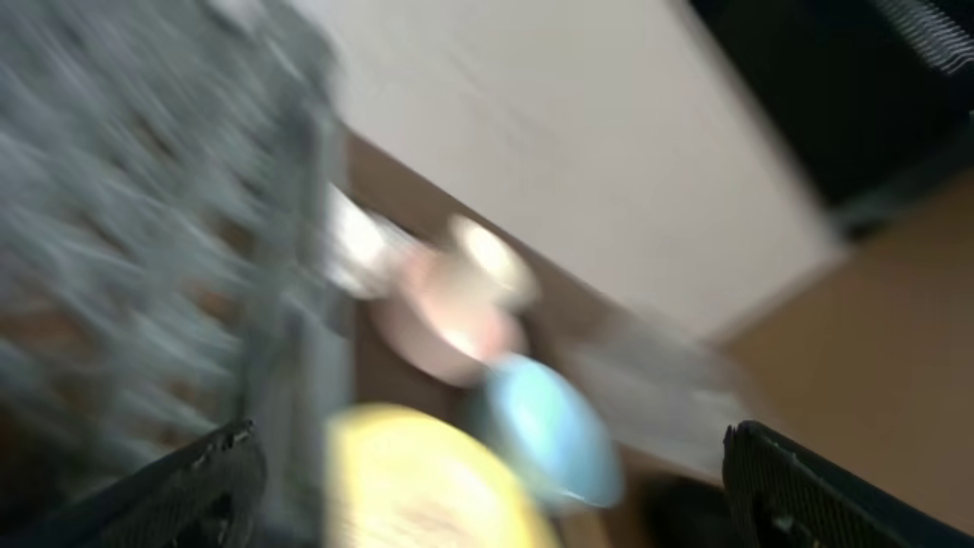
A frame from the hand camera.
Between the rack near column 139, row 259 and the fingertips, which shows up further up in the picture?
The rack near column 139, row 259.
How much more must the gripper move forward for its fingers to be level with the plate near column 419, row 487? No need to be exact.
5 inches.
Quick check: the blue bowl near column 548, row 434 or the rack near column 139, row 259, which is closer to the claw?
The rack.
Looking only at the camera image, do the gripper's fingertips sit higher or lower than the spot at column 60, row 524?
Higher.
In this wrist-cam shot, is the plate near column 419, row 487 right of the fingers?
No.
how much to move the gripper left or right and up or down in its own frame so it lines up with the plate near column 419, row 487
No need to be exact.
Left by 2 inches, down by 7 inches.
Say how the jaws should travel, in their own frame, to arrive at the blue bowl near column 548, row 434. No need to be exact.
Right by 2 inches, down by 9 inches, forward by 10 inches.
